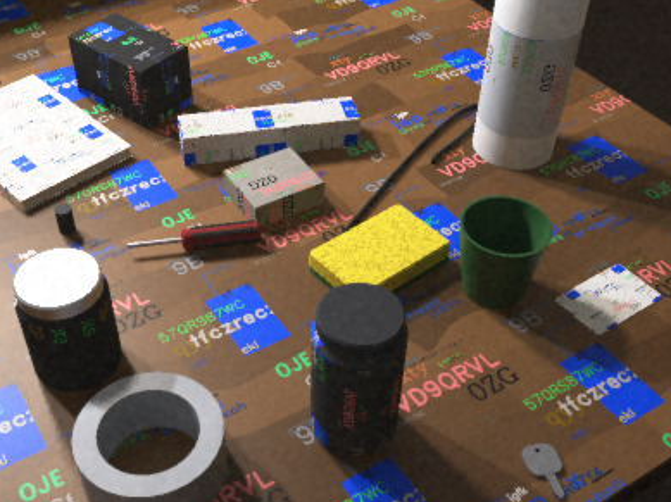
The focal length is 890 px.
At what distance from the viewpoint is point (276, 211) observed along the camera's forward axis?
0.89 m

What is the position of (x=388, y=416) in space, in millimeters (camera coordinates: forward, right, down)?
(674, 40, 125)

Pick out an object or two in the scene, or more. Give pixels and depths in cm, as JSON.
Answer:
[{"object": "card", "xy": [608, 299], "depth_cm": 83.1}, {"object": "sponge", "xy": [382, 252], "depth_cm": 83.2}, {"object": "box", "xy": [131, 69], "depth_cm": 96.3}, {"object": "key", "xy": [544, 464], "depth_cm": 69.4}]

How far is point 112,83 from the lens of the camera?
1002 mm

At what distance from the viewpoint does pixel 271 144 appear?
38.05 inches

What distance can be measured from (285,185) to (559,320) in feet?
0.97

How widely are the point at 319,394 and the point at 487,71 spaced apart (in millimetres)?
429

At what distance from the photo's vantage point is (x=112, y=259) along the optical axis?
2.794 ft

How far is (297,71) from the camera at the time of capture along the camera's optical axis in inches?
43.50

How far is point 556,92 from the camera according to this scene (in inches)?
35.92

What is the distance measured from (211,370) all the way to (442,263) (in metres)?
0.25

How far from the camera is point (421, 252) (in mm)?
833

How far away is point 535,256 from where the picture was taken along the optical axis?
0.77 meters

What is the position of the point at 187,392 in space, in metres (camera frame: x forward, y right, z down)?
(0.678, -0.113, 0.108)
